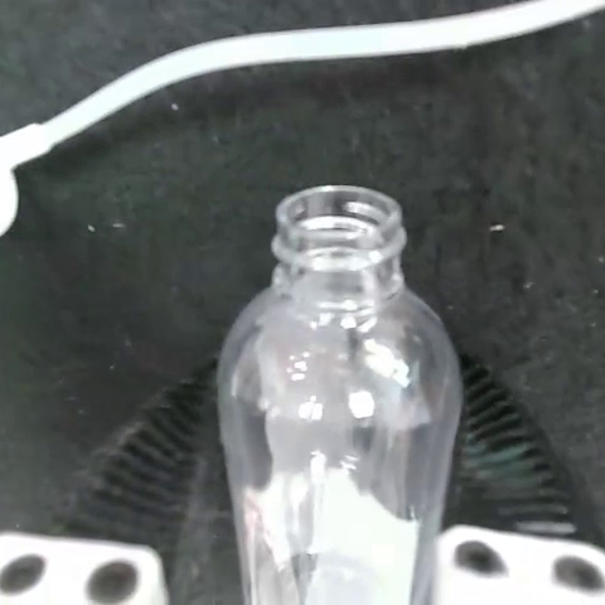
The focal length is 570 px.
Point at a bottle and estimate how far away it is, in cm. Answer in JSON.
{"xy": [340, 390], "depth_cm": 10.6}
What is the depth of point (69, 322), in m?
0.126
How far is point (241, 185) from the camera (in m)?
0.107
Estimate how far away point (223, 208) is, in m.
0.110
